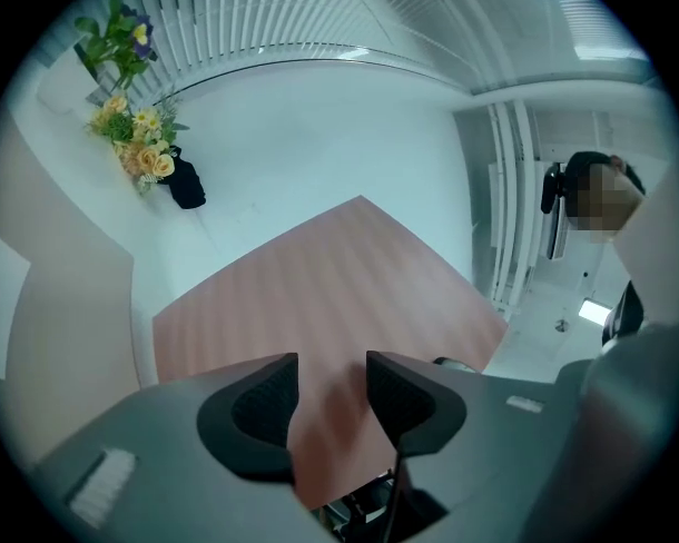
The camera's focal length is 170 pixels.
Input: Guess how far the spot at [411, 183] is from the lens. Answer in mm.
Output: 881 millimetres
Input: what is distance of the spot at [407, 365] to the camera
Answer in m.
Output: 0.079 metres
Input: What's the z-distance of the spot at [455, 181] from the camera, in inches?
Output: 43.8 inches
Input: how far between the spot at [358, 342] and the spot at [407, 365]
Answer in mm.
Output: 55 millimetres
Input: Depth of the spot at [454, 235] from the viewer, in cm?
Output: 126.8 centimetres
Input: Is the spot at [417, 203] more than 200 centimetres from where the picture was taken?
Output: no
